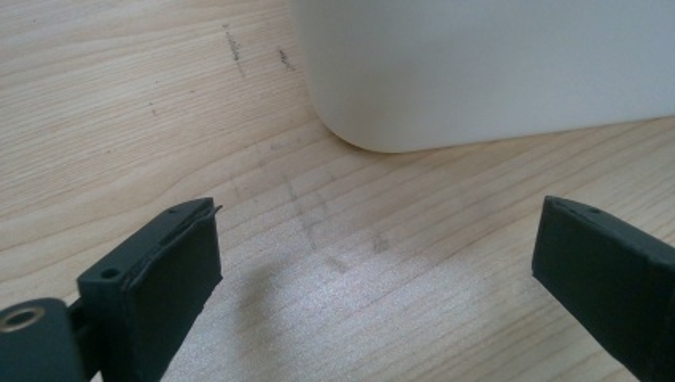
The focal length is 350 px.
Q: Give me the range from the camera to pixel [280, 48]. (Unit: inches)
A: Roughly 6.6 in from the viewpoint.
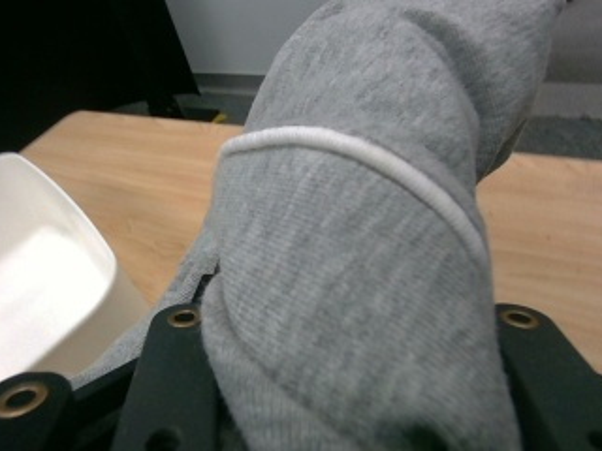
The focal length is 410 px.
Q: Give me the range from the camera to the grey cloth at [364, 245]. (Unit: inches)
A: Roughly 2.6 in from the viewpoint.
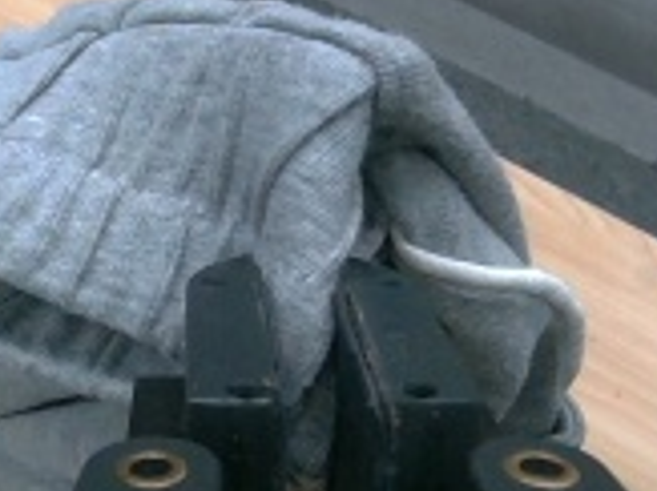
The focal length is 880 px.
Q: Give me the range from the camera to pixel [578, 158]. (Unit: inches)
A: Roughly 59.6 in from the viewpoint.
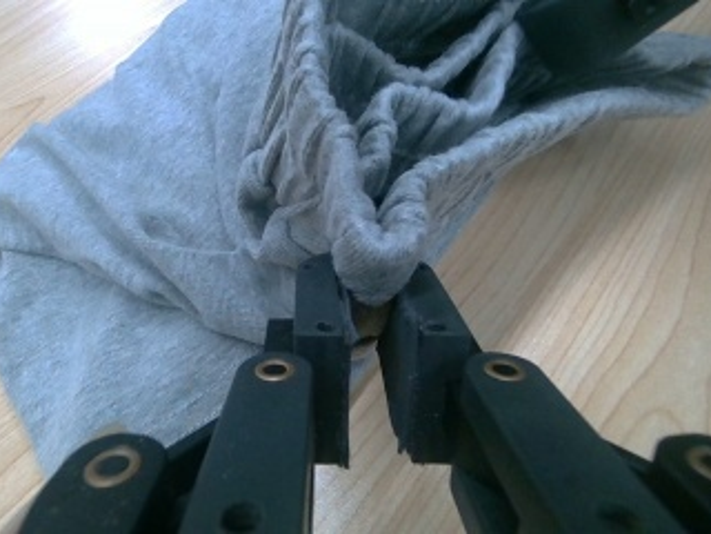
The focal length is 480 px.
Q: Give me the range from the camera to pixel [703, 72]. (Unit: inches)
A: Roughly 6.3 in from the viewpoint.
